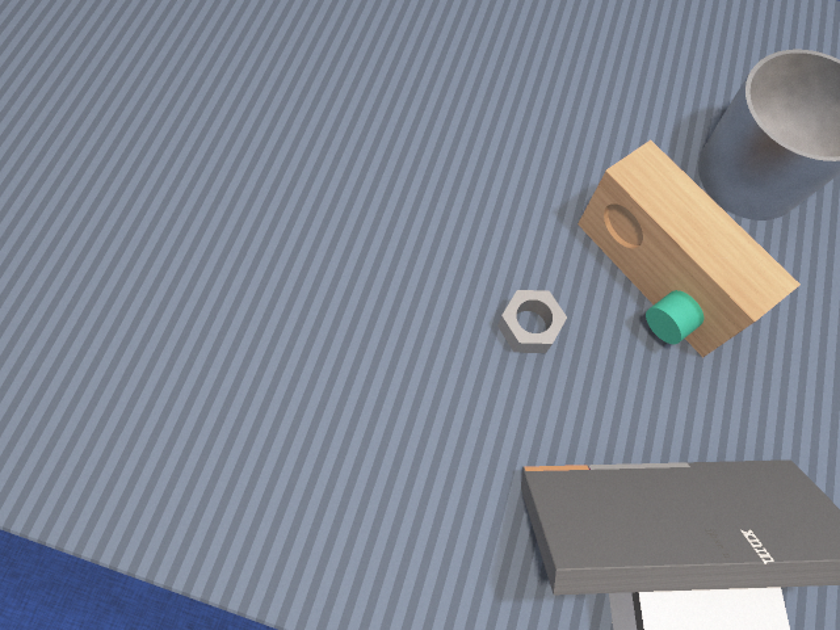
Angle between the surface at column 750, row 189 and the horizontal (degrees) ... 86
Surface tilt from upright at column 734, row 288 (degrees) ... 89
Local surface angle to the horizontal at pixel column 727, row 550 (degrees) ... 46
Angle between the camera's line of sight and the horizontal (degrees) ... 68
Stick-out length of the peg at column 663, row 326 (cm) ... 2.1
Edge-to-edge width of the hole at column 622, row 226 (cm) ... 3.5
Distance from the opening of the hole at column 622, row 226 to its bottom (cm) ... 0.4
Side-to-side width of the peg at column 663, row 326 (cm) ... 2.9
